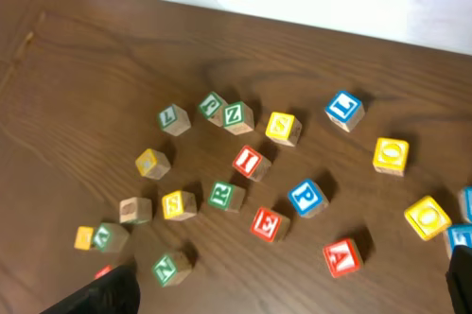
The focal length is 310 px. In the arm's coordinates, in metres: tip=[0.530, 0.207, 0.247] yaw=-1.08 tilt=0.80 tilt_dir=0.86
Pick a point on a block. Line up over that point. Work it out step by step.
Block: pixel (428, 218)
Going straight down, the gripper lands at: (367, 271)
Gap right in the image ≈ 0.060 m
Gap up in the image ≈ 0.047 m
Image right, in the arm's axes = (cos(yaw), sin(yaw)) = (cos(-1.08), sin(-1.08)) = (0.471, -0.882)
Image up, in the arm's axes = (-sin(yaw), cos(yaw)) = (0.882, 0.471)
Move = gap right * image right + gap up * image up = 0.060 * (0.471, -0.882) + 0.047 * (0.882, 0.471) = (0.070, -0.031) m
New position = tip + move = (0.530, 0.207) + (0.070, -0.031) = (0.600, 0.176) m
Length of the move = sqrt(0.070^2 + (-0.031)^2) = 0.077 m
Lined up before moving (within 0.02 m)? 0.077 >= 0.02, so no
